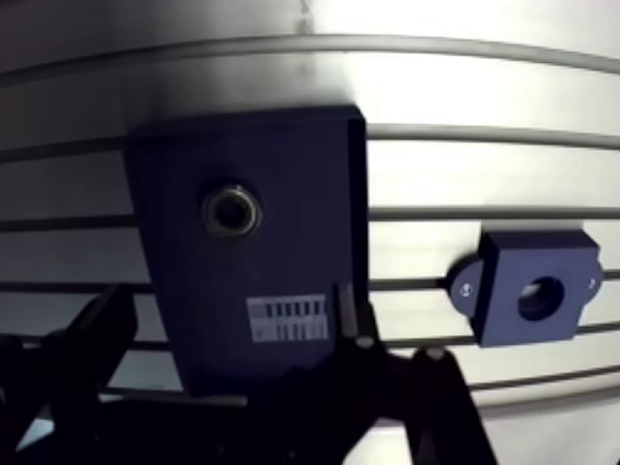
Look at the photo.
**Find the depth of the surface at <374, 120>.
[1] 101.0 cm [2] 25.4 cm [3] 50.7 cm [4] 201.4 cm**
[2] 25.4 cm

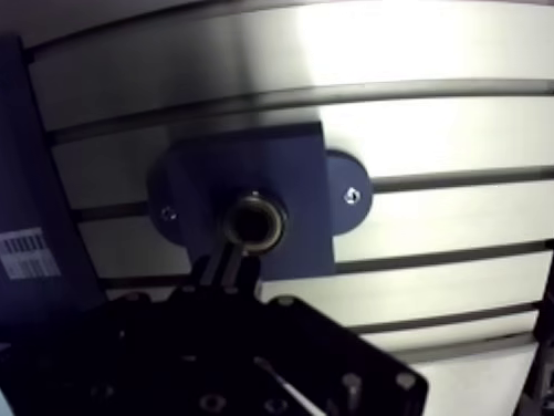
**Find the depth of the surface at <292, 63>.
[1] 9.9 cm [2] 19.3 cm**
[2] 19.3 cm

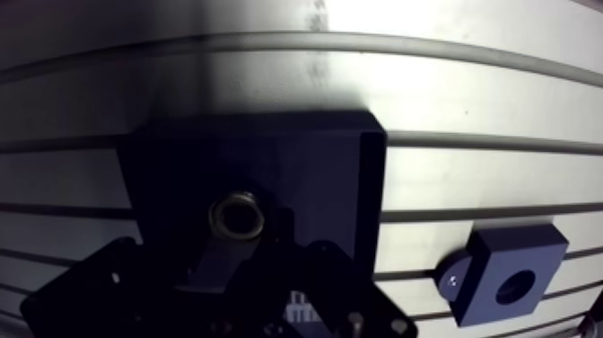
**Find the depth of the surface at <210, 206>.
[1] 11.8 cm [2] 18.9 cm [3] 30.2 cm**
[2] 18.9 cm

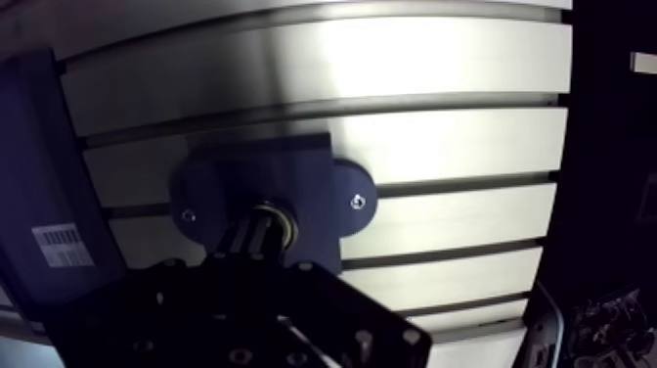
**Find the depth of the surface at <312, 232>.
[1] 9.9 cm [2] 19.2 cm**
[2] 19.2 cm

